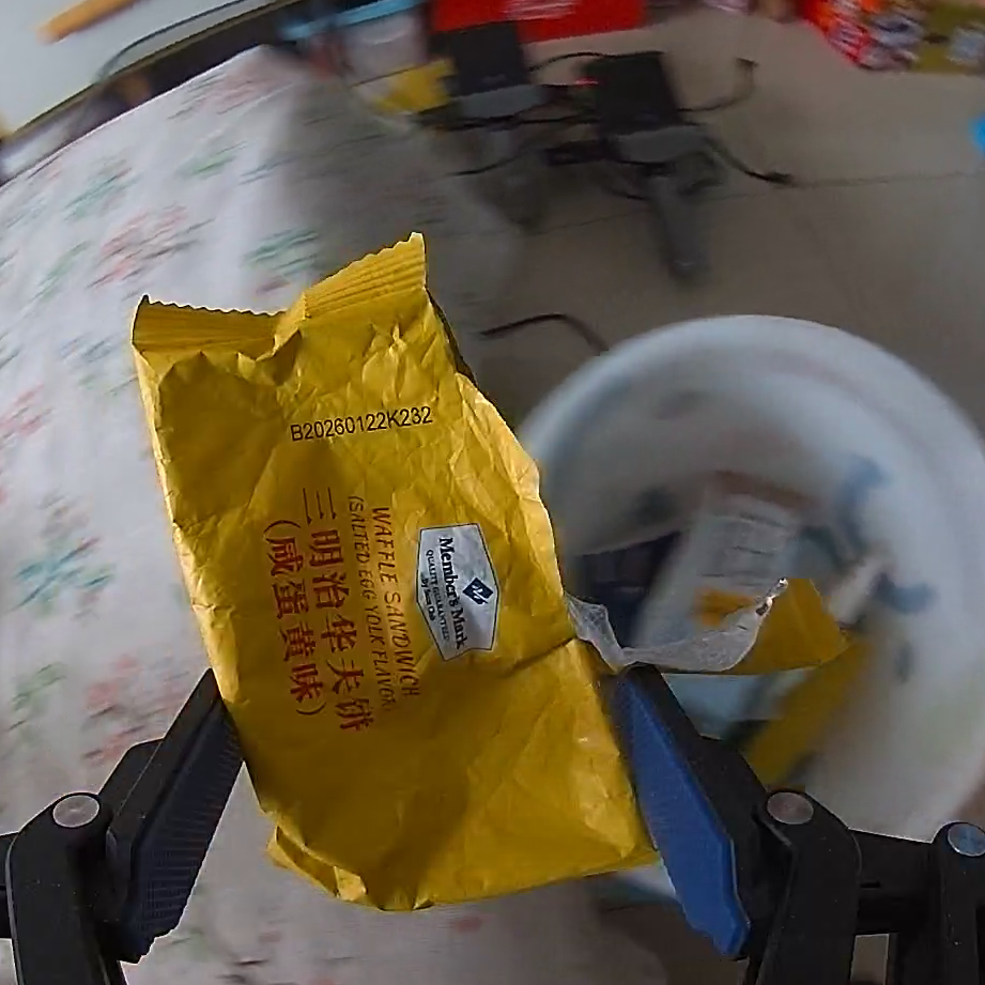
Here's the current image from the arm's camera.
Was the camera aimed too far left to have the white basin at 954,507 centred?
Yes

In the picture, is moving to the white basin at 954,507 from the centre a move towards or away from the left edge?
Away from

